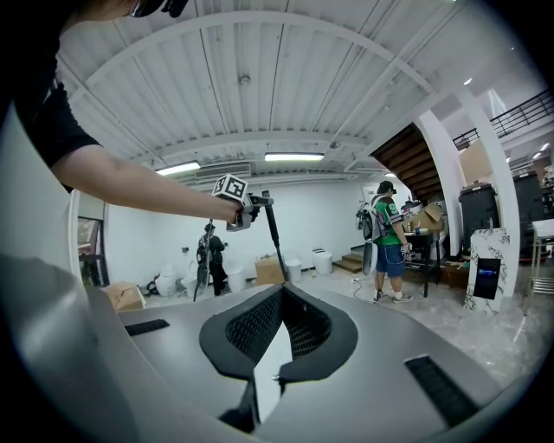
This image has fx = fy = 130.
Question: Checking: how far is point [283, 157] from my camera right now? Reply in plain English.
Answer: Estimated at 2.24m.

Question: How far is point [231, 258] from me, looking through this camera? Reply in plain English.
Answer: Roughly 3.12m from the viewpoint.

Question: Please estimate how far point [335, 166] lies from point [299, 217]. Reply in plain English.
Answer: Straight line: 1.87m.

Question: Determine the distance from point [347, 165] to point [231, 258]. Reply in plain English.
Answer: Best guess: 3.89m.

